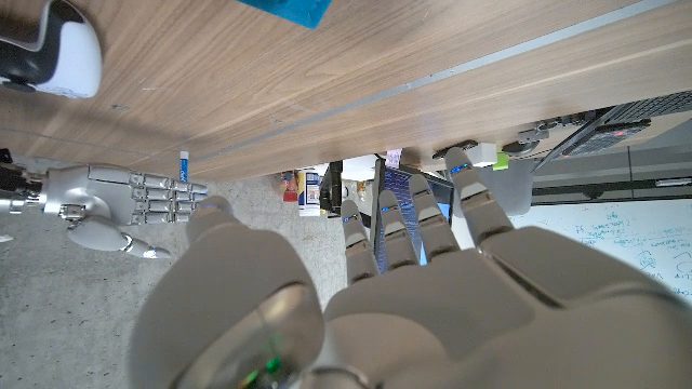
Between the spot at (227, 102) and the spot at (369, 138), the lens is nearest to the spot at (227, 102).
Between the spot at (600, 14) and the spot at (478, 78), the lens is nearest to the spot at (600, 14).
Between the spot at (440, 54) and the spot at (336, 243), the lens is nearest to the spot at (440, 54).
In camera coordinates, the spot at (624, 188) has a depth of 139.1 centimetres.
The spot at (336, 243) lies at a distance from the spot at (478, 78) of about 144.1 centimetres.
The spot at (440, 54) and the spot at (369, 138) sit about 27.0 centimetres from each other.
